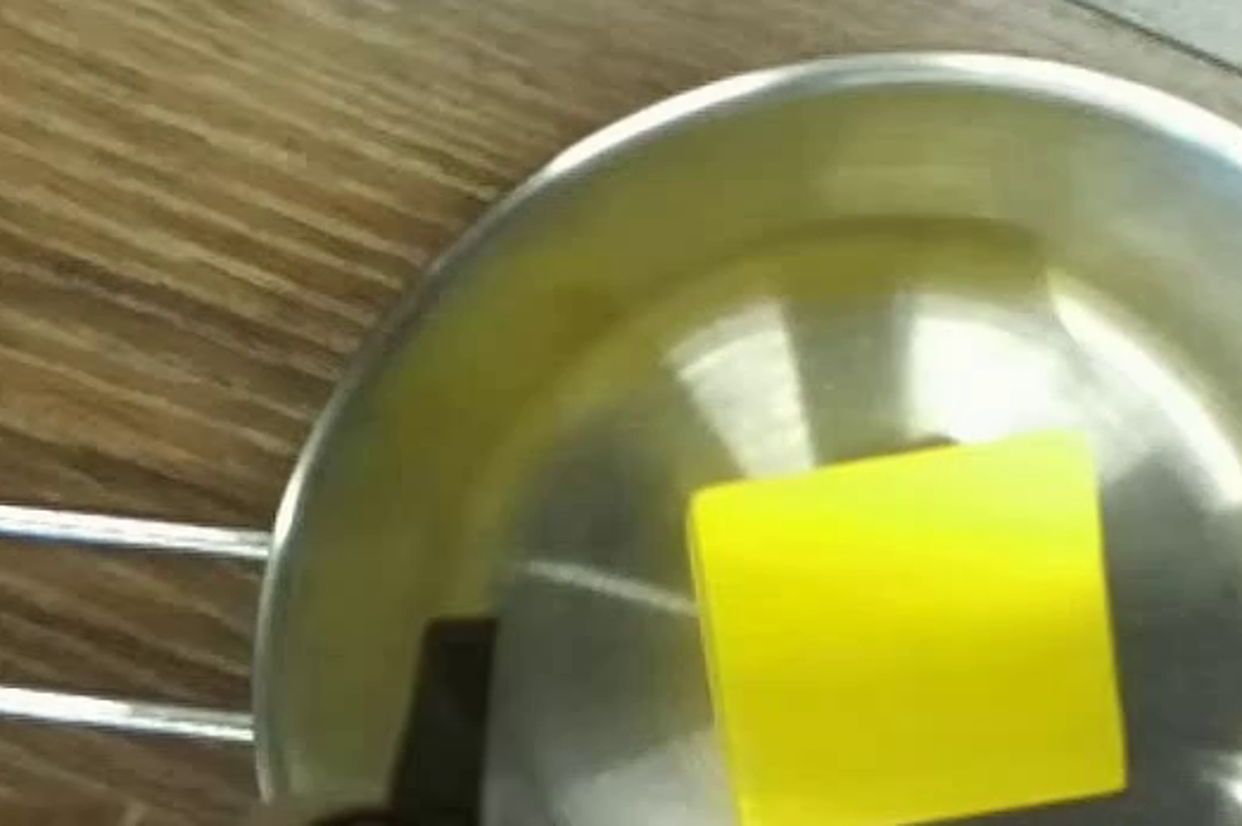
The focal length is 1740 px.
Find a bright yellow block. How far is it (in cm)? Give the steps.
Location: (898, 570)
Endpoints: (708, 670), (1104, 608)
Apparent span = sqrt((1104 - 708)**2 + (670 - 608)**2) = 401 px
True span ~ 4.1 cm
Depth = focal length * true span / apparent span = 1740 * 4.1 / 401 = 17.8 cm
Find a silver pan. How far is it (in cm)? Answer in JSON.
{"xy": [886, 250], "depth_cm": 18.7}
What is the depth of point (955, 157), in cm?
18.1
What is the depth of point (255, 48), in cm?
19.3
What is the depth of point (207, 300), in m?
0.198
